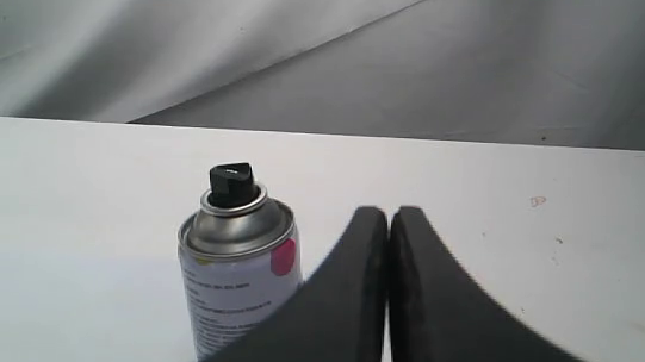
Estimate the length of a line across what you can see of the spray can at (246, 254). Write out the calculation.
Actual size ≈ 5.8 cm
Endpoints: (181, 266), (299, 245)
Apparent size = √((299 − 181)² + (266 − 245)²) = 120 px
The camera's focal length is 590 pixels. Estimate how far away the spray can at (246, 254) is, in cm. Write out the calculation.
Depth = focal length × actual size / apparent size = 590 × 5.8 / 120 = 28.5 cm
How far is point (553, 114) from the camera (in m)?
1.00
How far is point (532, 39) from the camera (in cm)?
95.6
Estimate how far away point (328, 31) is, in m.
1.00
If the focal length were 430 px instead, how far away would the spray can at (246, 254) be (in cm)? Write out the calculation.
Depth = focal length × actual size / apparent size = 430 × 5.8 / 120 = 20.8 cm
